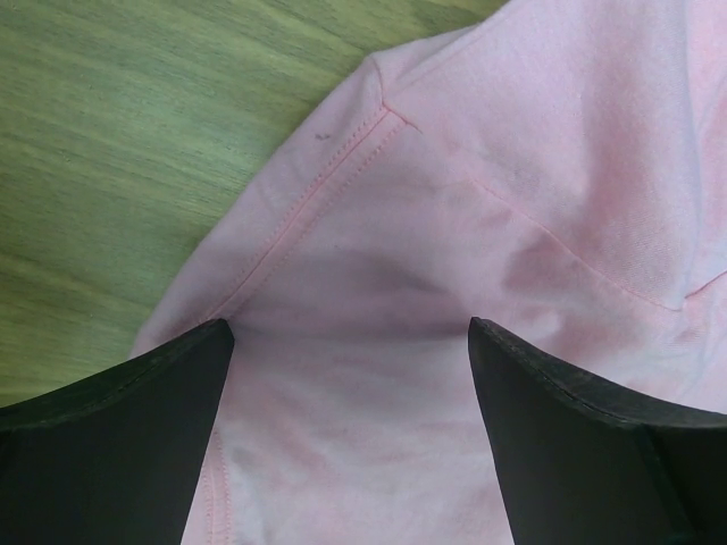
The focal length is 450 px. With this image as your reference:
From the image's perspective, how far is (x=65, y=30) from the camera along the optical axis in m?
0.12

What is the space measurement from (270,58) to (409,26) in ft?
0.14

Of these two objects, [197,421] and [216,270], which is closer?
[197,421]

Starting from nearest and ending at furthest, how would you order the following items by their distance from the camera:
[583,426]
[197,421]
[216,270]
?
[583,426], [197,421], [216,270]

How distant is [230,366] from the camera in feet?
0.51

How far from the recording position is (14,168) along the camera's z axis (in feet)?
0.43

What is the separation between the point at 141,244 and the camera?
0.467 feet

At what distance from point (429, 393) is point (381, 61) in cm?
11.3

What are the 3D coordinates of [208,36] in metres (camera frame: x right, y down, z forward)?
(-0.046, -0.071, 0.128)

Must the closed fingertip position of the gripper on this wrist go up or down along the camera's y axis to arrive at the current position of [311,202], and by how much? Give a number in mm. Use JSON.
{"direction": "up", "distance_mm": 40}

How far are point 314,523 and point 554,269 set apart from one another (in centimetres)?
13.6

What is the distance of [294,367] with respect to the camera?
15.7cm

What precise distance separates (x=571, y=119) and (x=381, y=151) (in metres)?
0.06

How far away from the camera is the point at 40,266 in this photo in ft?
0.46

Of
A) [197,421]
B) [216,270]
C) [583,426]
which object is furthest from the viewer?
[216,270]

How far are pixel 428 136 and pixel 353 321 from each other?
6.5 centimetres

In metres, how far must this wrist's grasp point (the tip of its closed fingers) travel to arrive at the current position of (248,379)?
0.04

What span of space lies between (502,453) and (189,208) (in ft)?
0.39

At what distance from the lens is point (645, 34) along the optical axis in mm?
134

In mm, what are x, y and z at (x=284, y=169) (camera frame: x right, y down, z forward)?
(-26, -34, 138)

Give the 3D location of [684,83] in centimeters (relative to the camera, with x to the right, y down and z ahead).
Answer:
(10.0, -6.2, 13.9)

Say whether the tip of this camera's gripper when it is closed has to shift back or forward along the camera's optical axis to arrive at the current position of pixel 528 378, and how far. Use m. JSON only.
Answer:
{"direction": "back", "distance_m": 0.053}

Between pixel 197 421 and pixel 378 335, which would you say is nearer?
pixel 197 421

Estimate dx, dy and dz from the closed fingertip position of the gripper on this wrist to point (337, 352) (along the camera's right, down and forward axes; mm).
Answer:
(-4, 10, 7)

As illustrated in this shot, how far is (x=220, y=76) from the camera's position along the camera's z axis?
13.1cm

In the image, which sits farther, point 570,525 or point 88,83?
point 88,83

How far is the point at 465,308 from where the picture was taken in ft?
0.51
